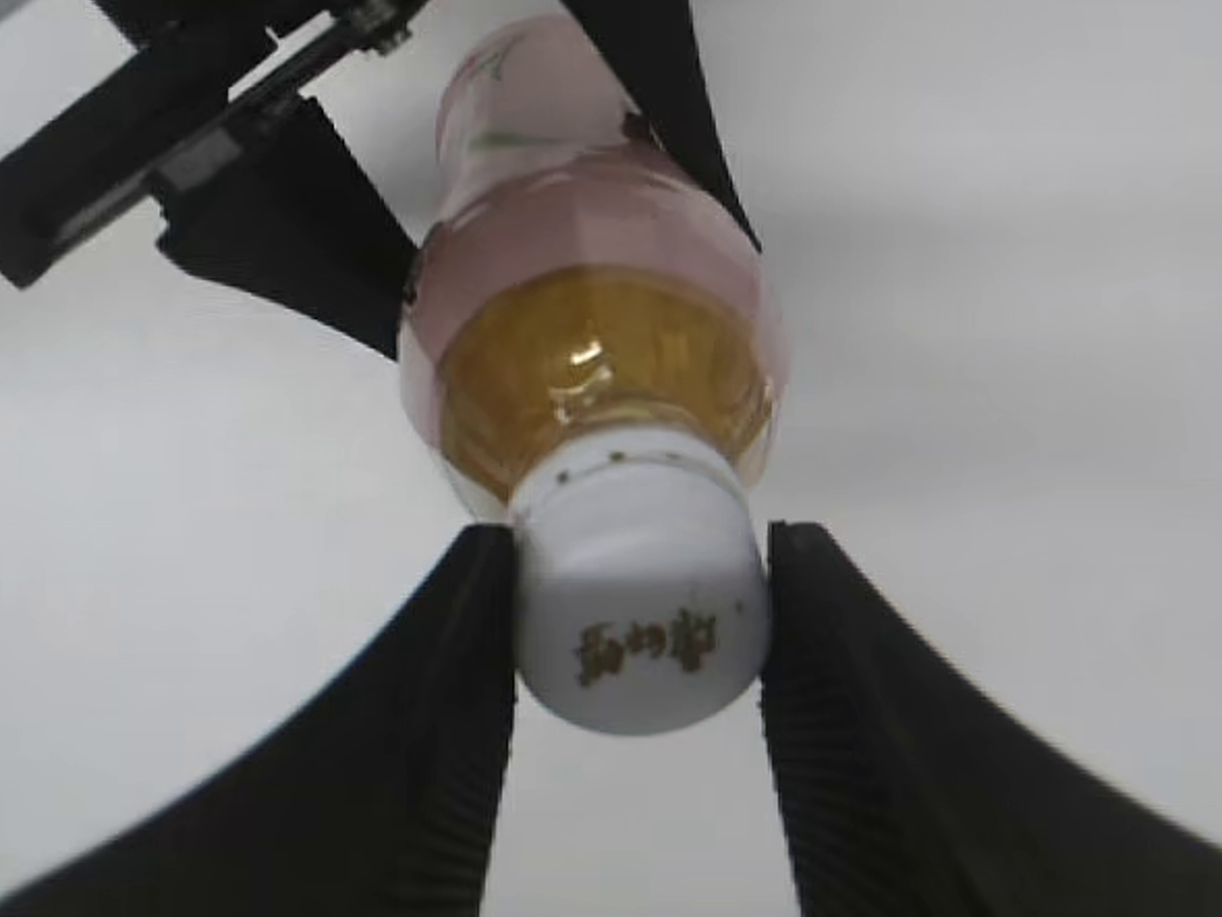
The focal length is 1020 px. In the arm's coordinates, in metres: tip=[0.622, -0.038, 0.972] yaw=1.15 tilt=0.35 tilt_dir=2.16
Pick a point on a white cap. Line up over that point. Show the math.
White cap: at (640, 617)
Spot straight below the gripper: (644, 595)
Offset right in the picture ≈ -0.004 m
Offset up in the picture ≈ 0.004 m
Picture right, in the arm's axes = (cos(yaw), sin(yaw)) = (cos(1.15), sin(1.15)) = (0.408, 0.913)
Picture up, in the arm's axes = (-sin(yaw), cos(yaw)) = (-0.913, 0.408)
Move = offset right · picture right + offset up · picture up = -0.004 · (0.408, 0.913) + 0.004 · (-0.913, 0.408) = (-0.005, -0.002) m
Target = tip + move = (0.622, -0.038) + (-0.005, -0.002) = (0.617, -0.040) m
Length of the move = √((-0.005)² + (-0.002)²) = 0.005 m
Lined up before the move (within 0.02 m)? 0.005 < 0.02, so yes
